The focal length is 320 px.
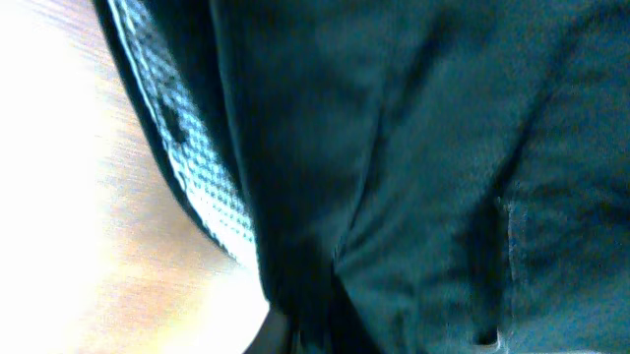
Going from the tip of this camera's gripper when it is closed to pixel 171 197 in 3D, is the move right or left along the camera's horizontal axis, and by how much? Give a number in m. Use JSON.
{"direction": "left", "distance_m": 0.054}

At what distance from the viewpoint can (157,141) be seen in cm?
10.7

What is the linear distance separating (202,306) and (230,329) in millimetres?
24

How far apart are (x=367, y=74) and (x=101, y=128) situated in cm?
9.2

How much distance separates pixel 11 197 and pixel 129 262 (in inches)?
1.82

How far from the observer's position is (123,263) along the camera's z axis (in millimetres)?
133

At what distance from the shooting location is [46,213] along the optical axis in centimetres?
11.6

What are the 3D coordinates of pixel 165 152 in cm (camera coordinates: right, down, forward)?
(-5.2, -0.8, 10.9)

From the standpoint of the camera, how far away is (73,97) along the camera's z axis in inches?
3.81

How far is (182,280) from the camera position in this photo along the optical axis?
0.143 metres

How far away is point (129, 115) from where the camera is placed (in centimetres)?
10.2

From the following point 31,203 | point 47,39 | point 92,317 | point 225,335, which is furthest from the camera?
point 225,335

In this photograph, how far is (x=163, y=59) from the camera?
9.4 cm

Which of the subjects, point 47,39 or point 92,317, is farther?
point 92,317

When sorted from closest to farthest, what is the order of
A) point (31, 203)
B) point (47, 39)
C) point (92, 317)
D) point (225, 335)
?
point (47, 39) < point (31, 203) < point (92, 317) < point (225, 335)

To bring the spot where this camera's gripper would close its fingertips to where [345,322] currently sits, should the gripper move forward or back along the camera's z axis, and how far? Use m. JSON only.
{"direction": "back", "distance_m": 0.032}

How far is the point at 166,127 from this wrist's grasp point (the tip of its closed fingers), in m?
0.070

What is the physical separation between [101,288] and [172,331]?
0.043 meters

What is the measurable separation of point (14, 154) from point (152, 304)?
3.30 inches

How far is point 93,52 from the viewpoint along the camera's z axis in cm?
9.1

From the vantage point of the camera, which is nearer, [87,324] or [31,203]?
[31,203]

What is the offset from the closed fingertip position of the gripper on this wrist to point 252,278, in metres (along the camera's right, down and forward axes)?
(-0.029, 0.014, 0.054)

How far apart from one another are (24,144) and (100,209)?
0.031m

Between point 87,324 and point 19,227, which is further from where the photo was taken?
point 87,324

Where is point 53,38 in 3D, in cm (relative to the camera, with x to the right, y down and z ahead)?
(-7.3, -3.9, 8.8)

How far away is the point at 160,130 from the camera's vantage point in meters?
0.105

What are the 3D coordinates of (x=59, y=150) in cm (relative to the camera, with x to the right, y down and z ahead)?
(-8.5, -0.9, 10.5)
